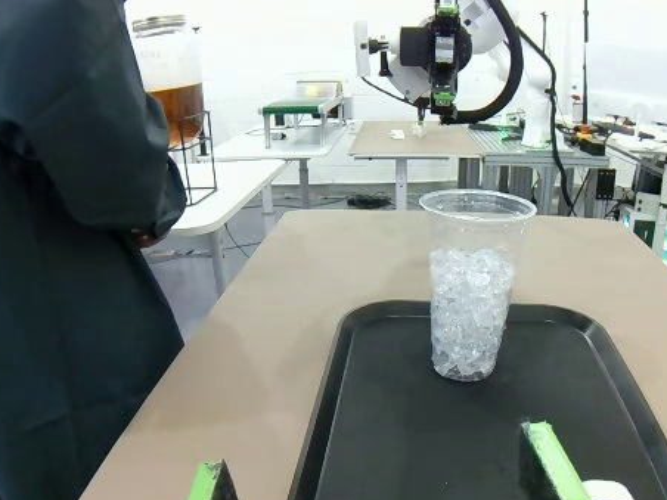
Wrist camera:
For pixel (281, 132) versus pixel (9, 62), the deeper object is pixel (281, 132).
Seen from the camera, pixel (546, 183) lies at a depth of 2333mm.
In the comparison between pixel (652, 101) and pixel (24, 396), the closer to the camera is pixel (24, 396).
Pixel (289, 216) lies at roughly 897mm from the camera.
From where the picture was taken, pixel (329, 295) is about 604mm away.
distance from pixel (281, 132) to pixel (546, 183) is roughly 1288mm
